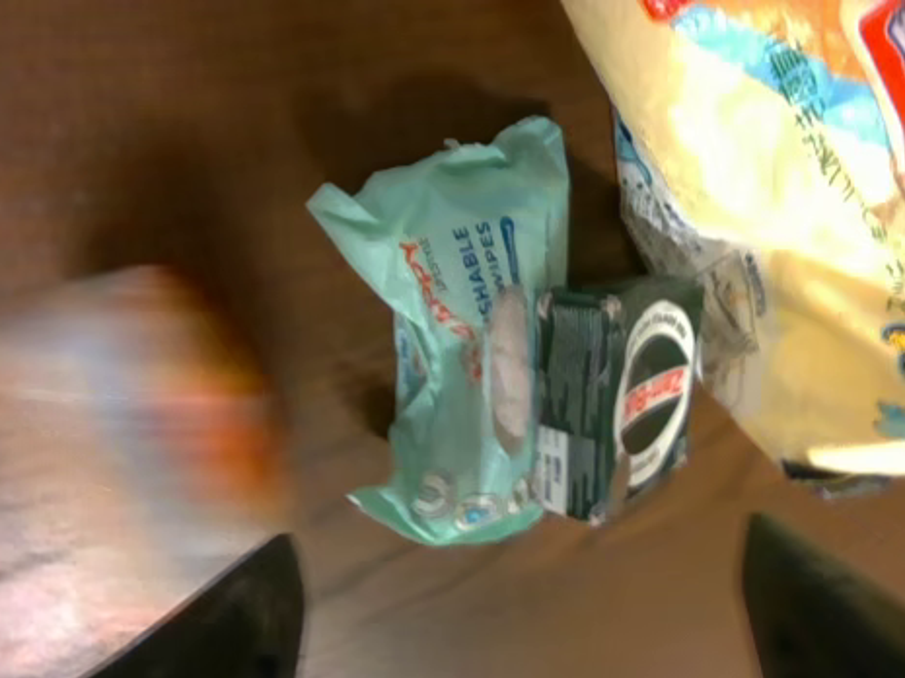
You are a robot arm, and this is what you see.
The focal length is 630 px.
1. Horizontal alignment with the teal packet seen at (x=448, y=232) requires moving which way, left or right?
Left.
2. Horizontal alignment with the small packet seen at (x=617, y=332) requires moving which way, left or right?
Right.
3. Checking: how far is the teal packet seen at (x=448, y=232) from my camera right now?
About 163 mm.
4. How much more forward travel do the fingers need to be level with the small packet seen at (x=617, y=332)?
About 81 mm.
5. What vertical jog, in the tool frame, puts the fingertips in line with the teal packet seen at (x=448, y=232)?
Up: 30 mm.
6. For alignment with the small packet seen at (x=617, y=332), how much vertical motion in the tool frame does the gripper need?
Up: 6 mm.
